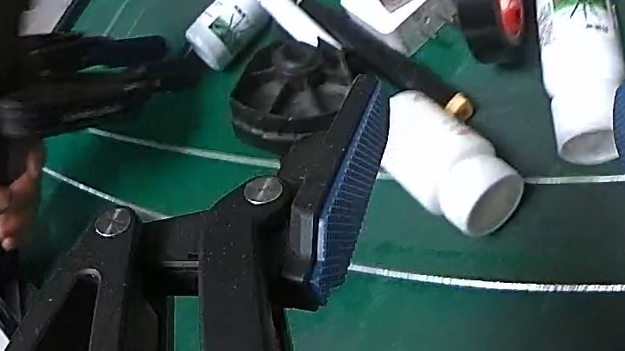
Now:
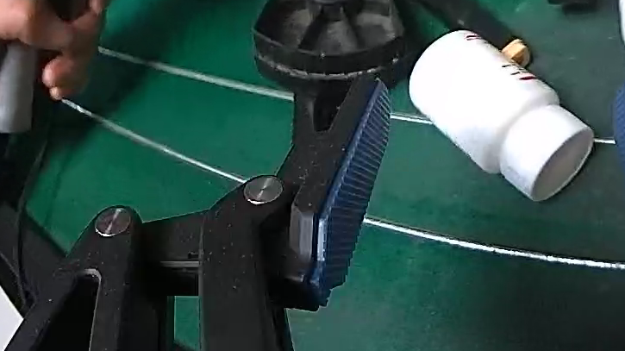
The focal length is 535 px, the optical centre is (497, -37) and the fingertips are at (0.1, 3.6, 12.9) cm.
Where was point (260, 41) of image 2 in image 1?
[237, 109]
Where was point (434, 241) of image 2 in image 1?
[397, 277]
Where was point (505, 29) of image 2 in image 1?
[449, 88]
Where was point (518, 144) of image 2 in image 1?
[448, 193]
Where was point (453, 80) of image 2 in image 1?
[404, 136]
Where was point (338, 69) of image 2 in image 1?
[305, 130]
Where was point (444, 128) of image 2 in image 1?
[397, 179]
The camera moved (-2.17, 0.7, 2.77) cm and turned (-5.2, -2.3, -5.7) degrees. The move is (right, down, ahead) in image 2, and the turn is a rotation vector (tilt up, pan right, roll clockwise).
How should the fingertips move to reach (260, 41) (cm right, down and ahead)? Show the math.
In image 1: (237, 109)
Lens distortion: too large to triangulate
Estimated depth: about 20.6 cm
Right of the camera: about -9.9 cm
Down from the camera: about 3.3 cm
From the fingertips = (right, down, depth) - fingertips = (-9.9, 3.3, 20.6) - (0.1, 3.6, 12.9) = (-10.0, -0.3, 7.7) cm
Between the fingers? no
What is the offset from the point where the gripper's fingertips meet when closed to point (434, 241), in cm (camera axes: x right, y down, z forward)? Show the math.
In image 1: (397, 277)
Lens distortion: too large to triangulate
Estimated depth: about 16.8 cm
Right of the camera: about -2.2 cm
Down from the camera: about 9.7 cm
From the fingertips = (right, down, depth) - fingertips = (-2.2, 9.7, 16.8) - (0.1, 3.6, 12.9) = (-2.3, 6.1, 3.9) cm
Between the fingers? no
